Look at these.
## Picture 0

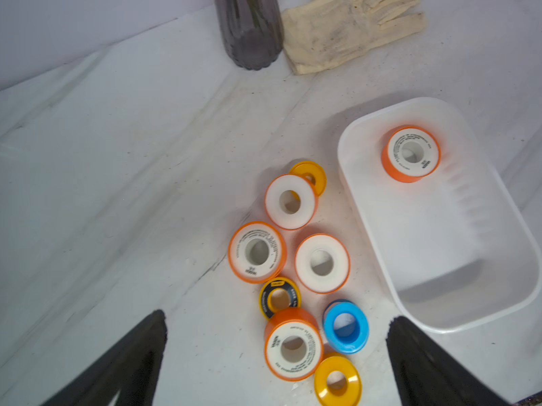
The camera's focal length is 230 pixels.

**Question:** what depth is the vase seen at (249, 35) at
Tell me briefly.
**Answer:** About 34.1 centimeters from the camera.

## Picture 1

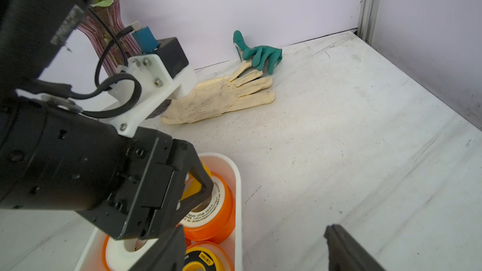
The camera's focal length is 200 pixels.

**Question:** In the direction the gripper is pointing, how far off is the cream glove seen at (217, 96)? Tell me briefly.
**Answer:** Around 36.2 centimeters forward.

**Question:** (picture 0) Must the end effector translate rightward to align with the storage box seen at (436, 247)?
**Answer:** yes

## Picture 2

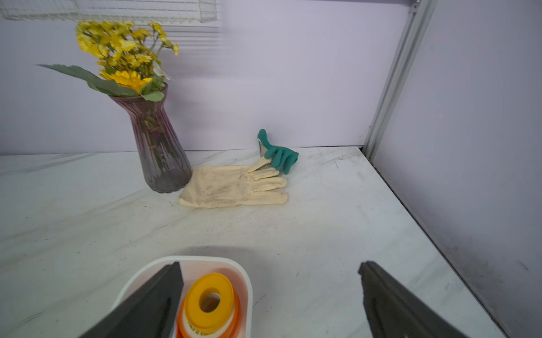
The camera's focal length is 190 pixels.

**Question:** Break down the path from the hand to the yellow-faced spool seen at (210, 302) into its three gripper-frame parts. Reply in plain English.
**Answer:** Should be 7.4 centimeters to the left, 16.6 centimeters down and 8.1 centimeters forward.

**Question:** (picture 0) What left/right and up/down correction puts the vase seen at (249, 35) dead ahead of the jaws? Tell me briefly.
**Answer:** Approximately 5.3 centimeters to the left and 14.0 centimeters up.

